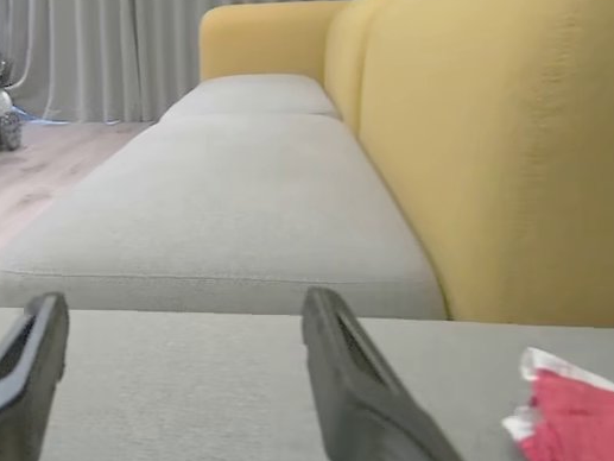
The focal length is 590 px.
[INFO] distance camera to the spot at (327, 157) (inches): 42.1
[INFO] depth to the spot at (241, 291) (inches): 25.1
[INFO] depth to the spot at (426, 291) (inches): 26.4
